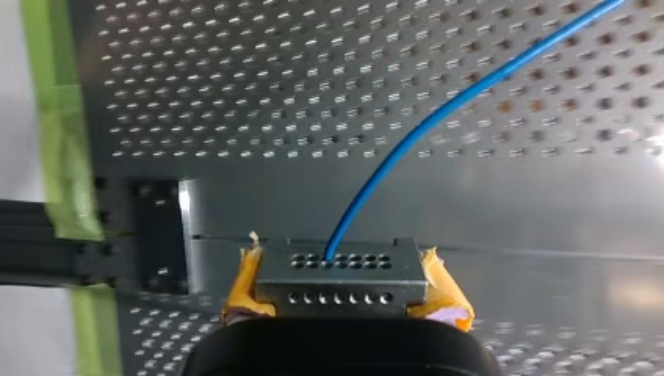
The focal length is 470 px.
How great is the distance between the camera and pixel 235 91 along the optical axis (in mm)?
365

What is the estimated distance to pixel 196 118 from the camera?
14.88 inches

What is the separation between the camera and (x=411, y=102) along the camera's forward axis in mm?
330

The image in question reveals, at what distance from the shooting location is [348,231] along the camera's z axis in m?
0.358

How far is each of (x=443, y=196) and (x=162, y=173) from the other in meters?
0.230

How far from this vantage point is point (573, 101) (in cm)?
30.2

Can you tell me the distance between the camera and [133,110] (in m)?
0.392

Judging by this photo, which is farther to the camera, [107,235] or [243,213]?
[107,235]

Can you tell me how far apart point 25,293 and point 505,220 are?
44.6cm

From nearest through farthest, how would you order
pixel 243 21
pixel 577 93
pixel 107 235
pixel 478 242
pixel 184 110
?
pixel 577 93, pixel 478 242, pixel 243 21, pixel 184 110, pixel 107 235

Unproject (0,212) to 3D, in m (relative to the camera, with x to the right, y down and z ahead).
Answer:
(-0.322, 0.011, 0.457)

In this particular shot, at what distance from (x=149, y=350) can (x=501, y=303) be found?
0.306m

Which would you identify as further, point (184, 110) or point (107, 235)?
point (107, 235)

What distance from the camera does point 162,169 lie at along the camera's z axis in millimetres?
394

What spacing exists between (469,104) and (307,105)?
11.5cm

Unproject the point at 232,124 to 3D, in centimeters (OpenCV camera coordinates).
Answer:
(-8.0, -6.0, 37.0)

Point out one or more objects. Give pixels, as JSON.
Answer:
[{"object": "connector", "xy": [337, 278]}]

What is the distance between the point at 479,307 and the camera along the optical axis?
13.31 inches
